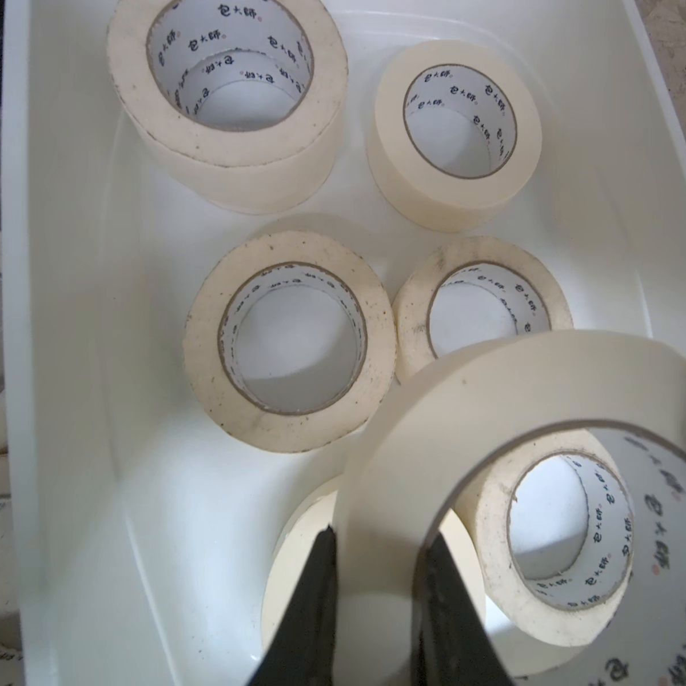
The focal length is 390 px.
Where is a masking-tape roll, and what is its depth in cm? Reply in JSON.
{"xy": [183, 48], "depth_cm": 21.3}
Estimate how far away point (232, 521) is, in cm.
22.1
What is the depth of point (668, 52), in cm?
35.8
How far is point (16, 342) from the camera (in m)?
0.14
